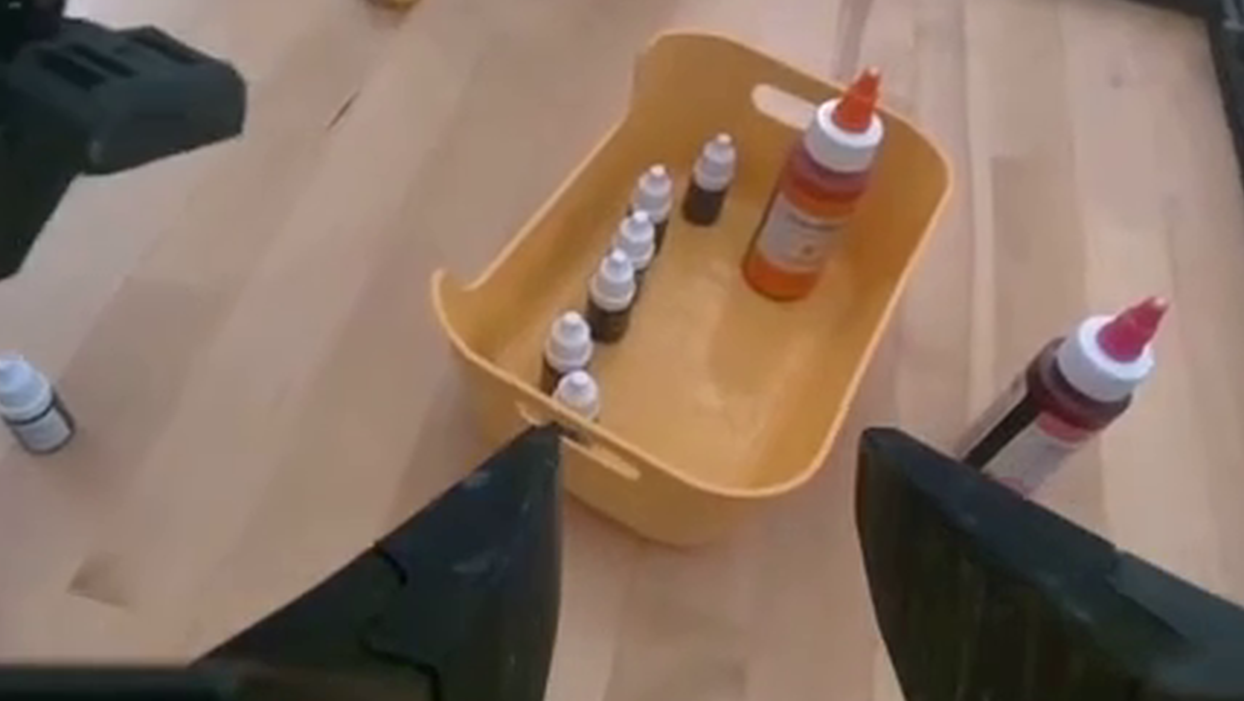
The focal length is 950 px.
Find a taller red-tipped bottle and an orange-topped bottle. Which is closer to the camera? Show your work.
Taller red-tipped bottle: pixel (1065, 399), depth ≈ 33.5 cm
Orange-topped bottle: pixel (821, 184), depth ≈ 37.7 cm
Depths: 33.5 < 37.7
Closer to the camera: taller red-tipped bottle
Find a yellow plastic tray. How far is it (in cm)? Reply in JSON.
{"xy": [730, 373], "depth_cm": 40.5}
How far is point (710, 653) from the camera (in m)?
0.340
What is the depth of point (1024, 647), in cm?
6.9
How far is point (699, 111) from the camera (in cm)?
43.5
